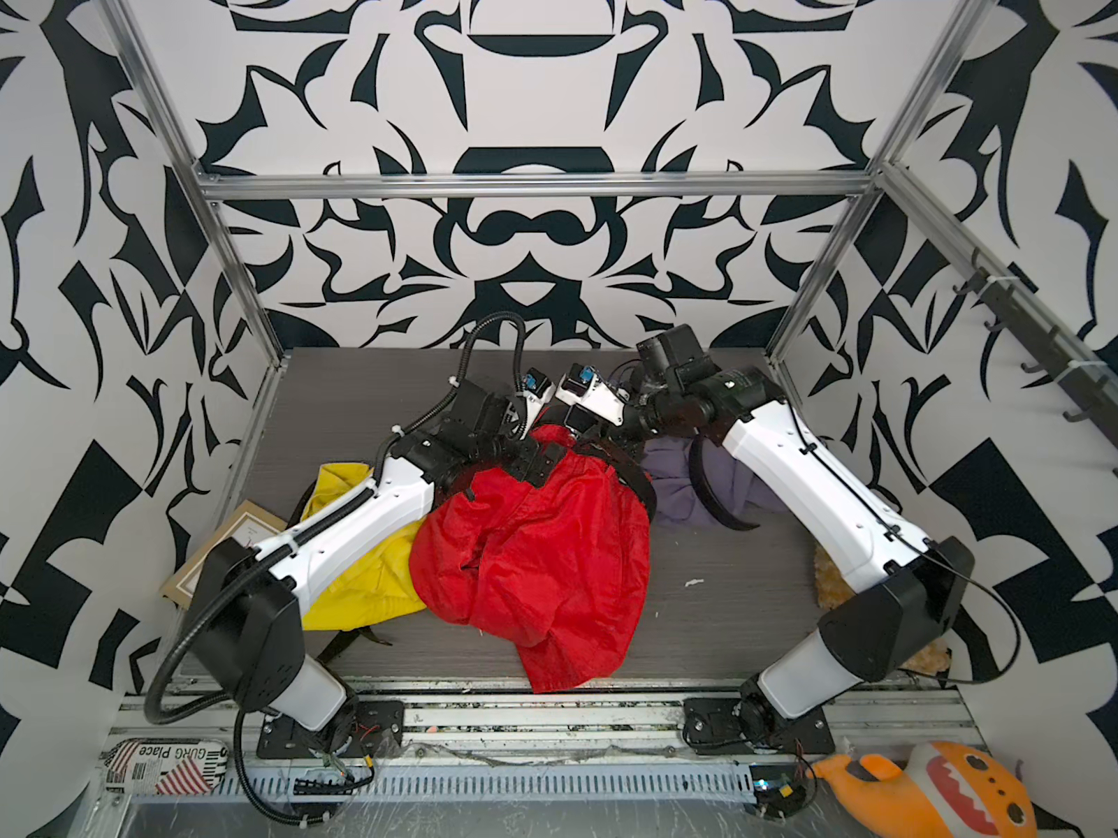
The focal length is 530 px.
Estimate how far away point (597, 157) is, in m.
0.926
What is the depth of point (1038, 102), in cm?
68.0
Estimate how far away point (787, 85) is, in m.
0.832
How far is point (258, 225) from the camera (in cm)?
101.3
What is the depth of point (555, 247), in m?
1.064
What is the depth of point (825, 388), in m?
1.104
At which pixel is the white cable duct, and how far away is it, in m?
(474, 781), 0.716 m
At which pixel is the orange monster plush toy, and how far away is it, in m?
(943, 789), 0.648 m
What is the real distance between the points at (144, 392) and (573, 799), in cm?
86.4
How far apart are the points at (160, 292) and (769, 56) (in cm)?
102.4
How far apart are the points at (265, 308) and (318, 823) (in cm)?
94.0
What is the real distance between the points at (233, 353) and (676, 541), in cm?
95.4
